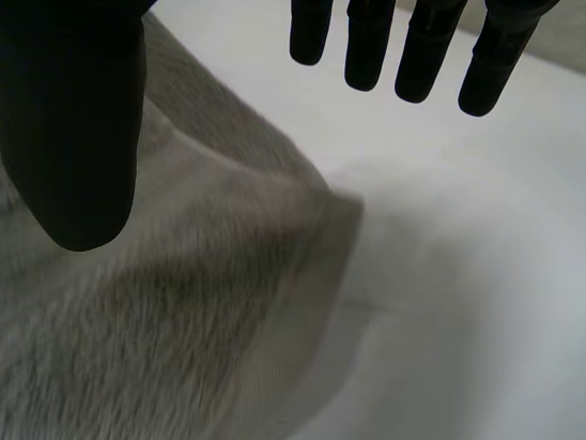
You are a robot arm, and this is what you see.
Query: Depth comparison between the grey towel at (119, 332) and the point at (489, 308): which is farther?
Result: the point at (489, 308)
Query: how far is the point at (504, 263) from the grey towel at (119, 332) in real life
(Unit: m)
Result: 0.179 meters
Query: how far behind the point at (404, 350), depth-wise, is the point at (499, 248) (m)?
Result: 0.054 meters
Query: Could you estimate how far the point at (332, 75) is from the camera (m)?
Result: 0.368 meters
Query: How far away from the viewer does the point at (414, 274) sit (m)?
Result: 0.196 meters
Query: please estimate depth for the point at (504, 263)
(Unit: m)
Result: 0.210 meters
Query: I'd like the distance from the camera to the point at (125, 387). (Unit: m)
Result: 0.139 meters
